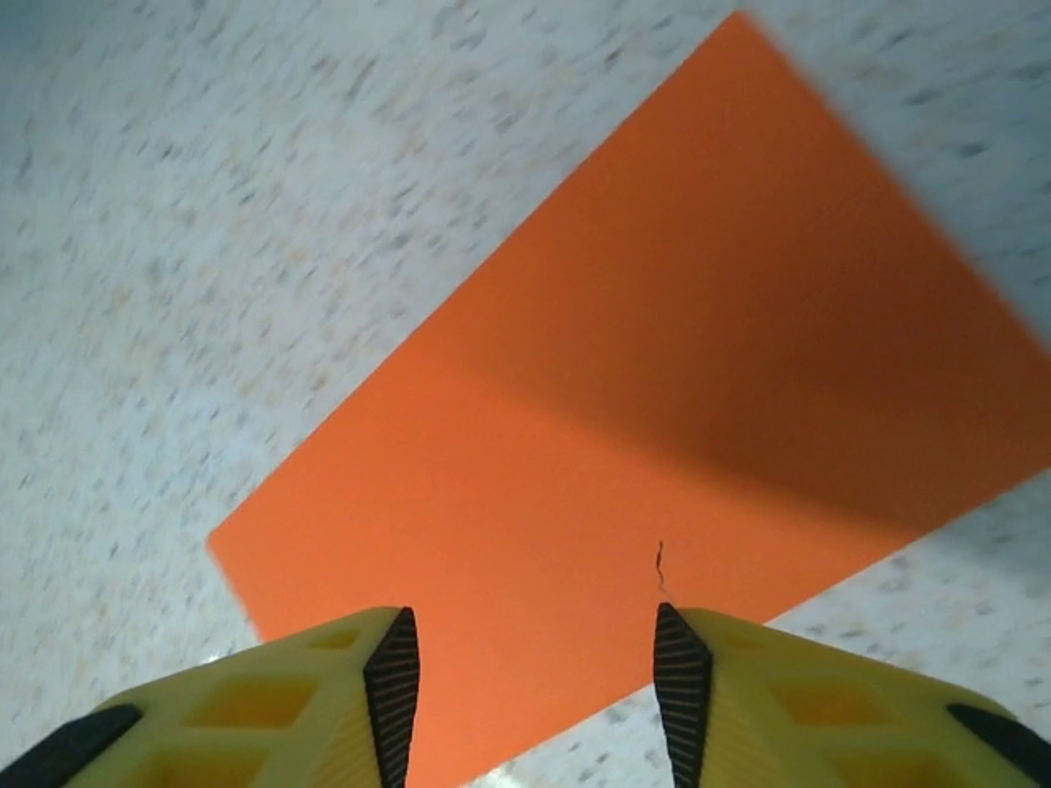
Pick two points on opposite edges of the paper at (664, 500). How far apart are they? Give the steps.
Actual size ≈ 9.5 cm
Opposite edges: (464, 284), (773, 618)
Size in the image = √((773 - 464)² + (618 - 284)²) = 455 px
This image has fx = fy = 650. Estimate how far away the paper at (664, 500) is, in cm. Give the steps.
Depth = focal length × actual size / size in the image = 650 × 9.5 / 455 = 13.6 cm
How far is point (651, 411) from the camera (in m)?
0.131
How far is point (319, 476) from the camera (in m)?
0.169
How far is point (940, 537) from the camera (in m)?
0.114
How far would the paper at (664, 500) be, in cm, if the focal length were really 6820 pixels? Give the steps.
Depth = focal length × actual size / size in the image = 6820 × 9.5 / 455 = 142.4 cm
